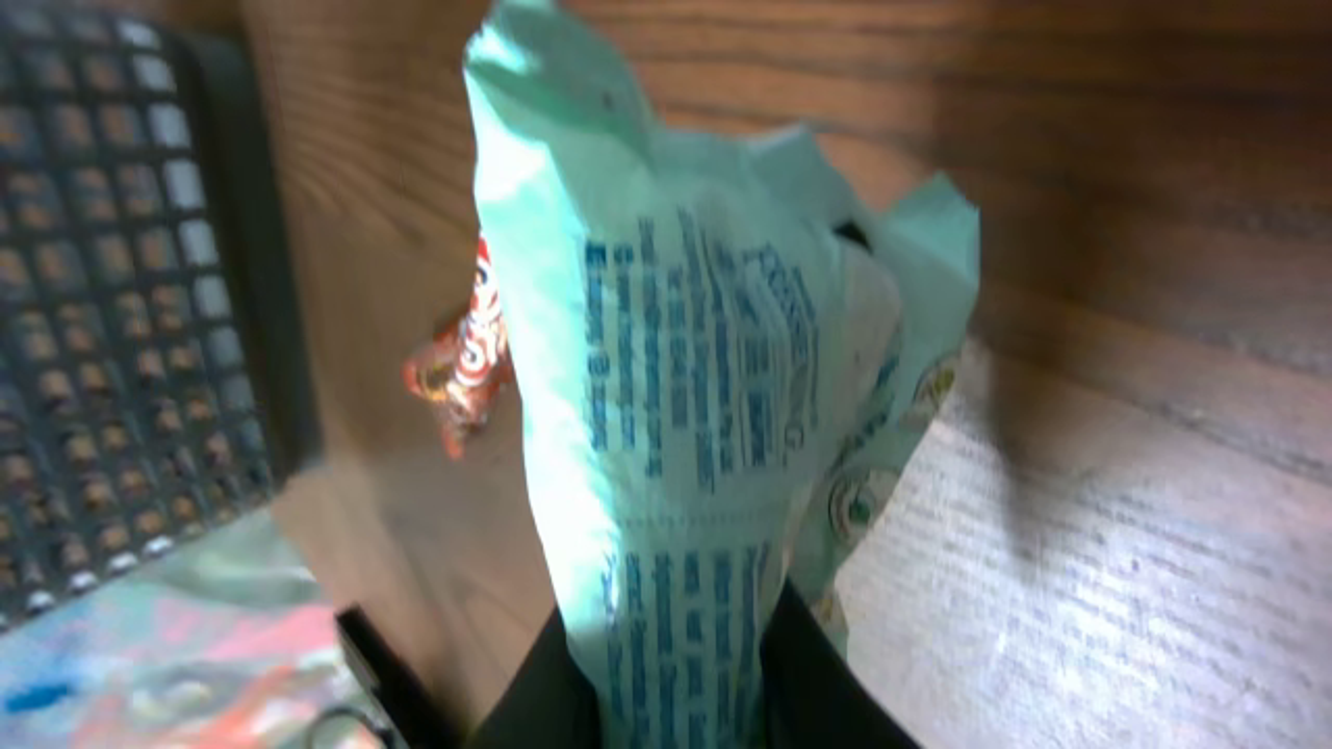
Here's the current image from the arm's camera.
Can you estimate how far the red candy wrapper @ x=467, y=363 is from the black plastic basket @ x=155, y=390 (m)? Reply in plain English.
The segment joining the black plastic basket @ x=155, y=390 and the red candy wrapper @ x=467, y=363 has a length of 0.311 m.

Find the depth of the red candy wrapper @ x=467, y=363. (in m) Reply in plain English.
By my estimate, the red candy wrapper @ x=467, y=363 is 0.245 m from the camera.

